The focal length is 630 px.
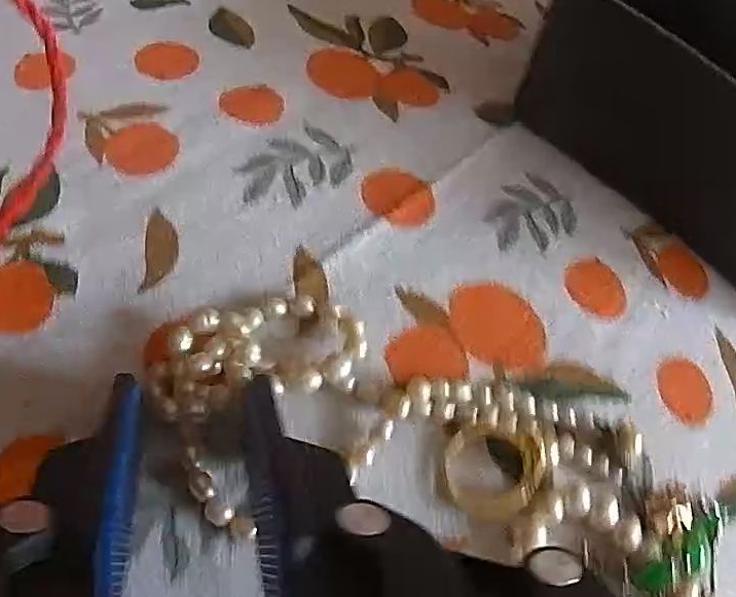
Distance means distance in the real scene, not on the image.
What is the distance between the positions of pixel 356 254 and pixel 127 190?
6.1cm

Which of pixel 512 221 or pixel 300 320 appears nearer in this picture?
pixel 300 320

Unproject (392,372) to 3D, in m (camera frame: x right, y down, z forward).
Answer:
(0.006, 0.017, 0.144)

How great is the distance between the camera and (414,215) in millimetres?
172

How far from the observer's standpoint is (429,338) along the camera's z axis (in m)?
0.15

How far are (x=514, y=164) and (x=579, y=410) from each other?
80 mm

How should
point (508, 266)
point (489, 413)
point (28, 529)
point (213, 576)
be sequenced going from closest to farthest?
1. point (28, 529)
2. point (213, 576)
3. point (489, 413)
4. point (508, 266)

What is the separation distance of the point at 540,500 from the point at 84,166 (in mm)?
141

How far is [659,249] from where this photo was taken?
7.42 inches

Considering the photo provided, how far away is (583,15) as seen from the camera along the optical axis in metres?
0.17

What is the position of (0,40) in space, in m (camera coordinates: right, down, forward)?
(-0.122, -0.089, 0.177)

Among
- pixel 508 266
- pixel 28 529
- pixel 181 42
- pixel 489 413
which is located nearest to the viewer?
pixel 28 529

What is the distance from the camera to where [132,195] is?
0.15m

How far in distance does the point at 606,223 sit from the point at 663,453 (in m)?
0.07

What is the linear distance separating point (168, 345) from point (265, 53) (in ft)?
0.37

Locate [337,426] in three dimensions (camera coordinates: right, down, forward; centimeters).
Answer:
(-0.6, 2.7, 13.3)

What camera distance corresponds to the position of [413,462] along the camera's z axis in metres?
0.13

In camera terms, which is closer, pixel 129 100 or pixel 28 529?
pixel 28 529

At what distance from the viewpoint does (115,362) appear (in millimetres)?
129

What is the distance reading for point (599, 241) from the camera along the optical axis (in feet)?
0.60

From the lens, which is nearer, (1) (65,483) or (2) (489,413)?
(1) (65,483)

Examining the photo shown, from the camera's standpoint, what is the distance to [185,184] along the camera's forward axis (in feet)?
0.52

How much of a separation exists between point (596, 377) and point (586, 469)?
26 mm
